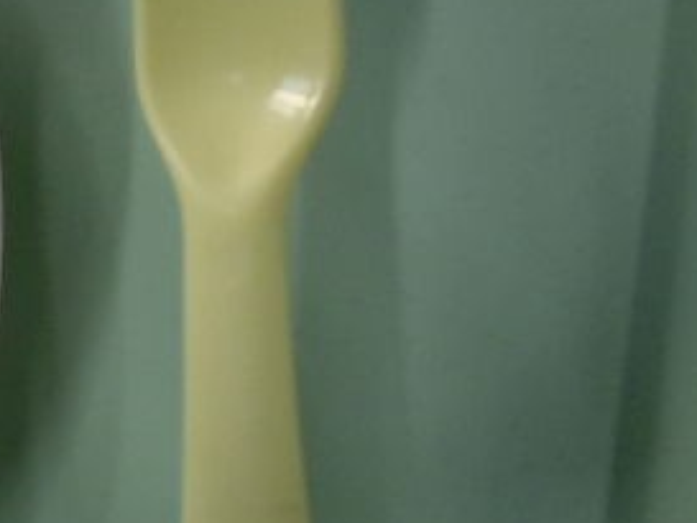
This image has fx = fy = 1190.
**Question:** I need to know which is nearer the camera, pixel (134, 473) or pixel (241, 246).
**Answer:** Pixel (241, 246).

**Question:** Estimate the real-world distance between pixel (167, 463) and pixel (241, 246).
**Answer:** 4 cm.

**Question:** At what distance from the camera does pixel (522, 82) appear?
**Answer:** 18 cm.

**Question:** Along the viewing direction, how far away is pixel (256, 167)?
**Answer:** 15 cm.

